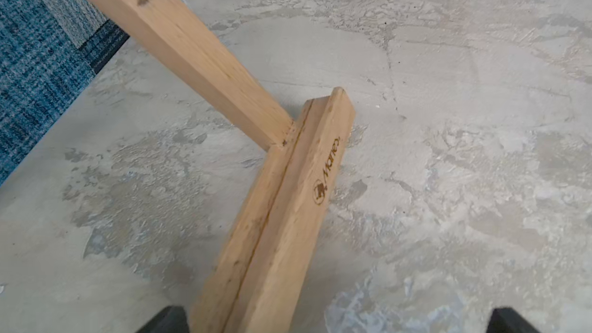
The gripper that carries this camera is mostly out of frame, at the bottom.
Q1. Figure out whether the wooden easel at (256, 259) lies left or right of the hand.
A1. Left.

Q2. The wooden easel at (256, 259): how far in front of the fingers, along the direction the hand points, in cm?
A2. 2.7 centimeters.

